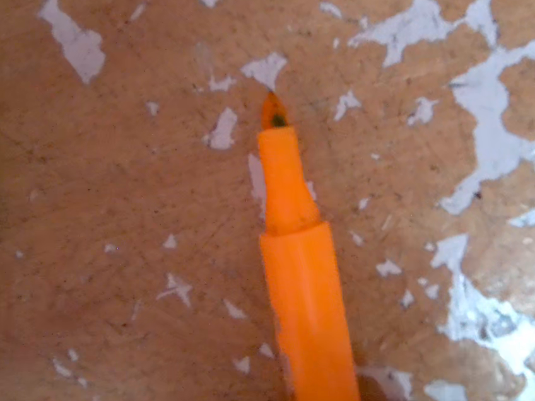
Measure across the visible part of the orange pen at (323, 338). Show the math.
True size ≈ 1.5 cm
Edges: (279, 346), (349, 334)
Size in the image = sqrt((349 - 279)^2 + (346 - 334)^2) = 71 px
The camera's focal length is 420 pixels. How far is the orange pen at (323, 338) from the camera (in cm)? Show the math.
Depth = focal length * true size / size in the image = 420 * 1.5 / 71 = 8.9 cm
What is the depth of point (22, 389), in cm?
10.5
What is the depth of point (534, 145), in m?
0.09
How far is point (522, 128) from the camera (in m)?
0.09
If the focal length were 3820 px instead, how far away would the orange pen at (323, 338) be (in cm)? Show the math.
Depth = focal length * true size / size in the image = 3820 * 1.5 / 71 = 80.7 cm
